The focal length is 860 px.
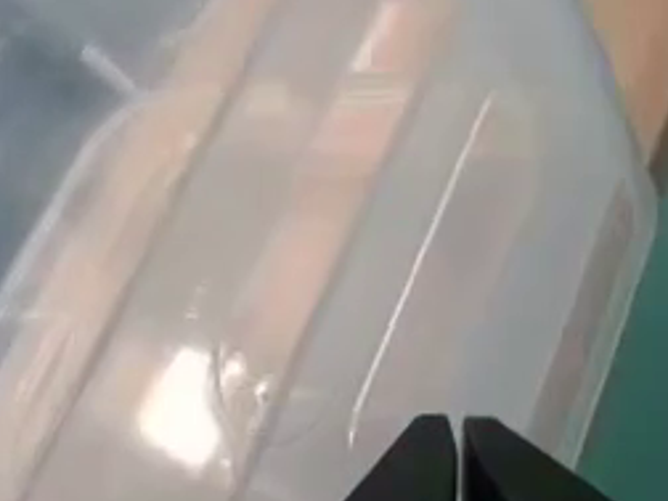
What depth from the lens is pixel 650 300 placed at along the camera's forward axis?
12.77 inches

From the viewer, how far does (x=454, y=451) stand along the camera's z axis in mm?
91

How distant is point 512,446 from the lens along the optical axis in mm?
91

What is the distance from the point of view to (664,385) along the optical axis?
30.5 centimetres

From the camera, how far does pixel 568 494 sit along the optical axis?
7.8 cm

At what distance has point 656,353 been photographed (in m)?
0.312

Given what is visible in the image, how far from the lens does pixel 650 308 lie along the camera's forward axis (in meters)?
0.323
